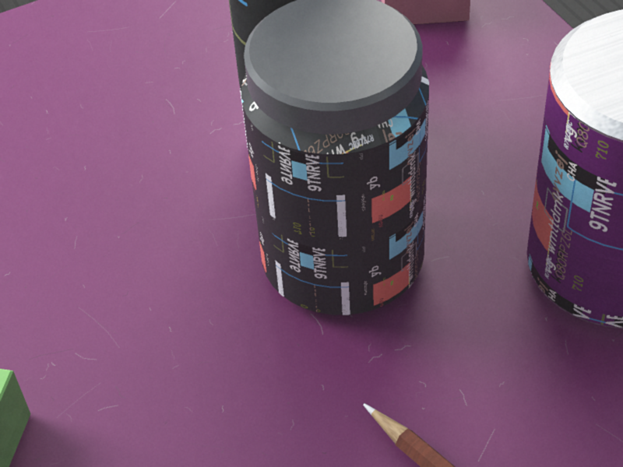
Question: Along the viewing direction, how far away is the jar at <338, 152>, in centimeters?
Answer: Around 42.6 cm

Question: Based on this photo, what's the distance between the jar at <338, 152> and the spot at pixel <550, 323>, in centimeters?
Answer: Around 13.0 cm

Question: Which has the larger distance to the camera, the spot at pixel <550, 323> or the spot at pixel <353, 138>?
Answer: The spot at pixel <550, 323>

Question: Camera-wise, the spot at pixel <549, 116> or the spot at pixel <237, 86>, which is closer?
Answer: The spot at pixel <549, 116>

